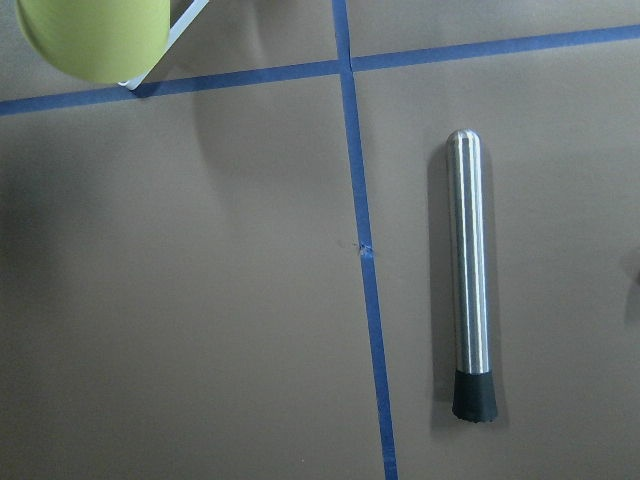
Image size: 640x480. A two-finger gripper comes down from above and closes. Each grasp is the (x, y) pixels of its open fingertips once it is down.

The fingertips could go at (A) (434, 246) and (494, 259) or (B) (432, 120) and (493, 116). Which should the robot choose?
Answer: A

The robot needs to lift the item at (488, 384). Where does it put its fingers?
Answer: [[436, 276], [495, 273]]

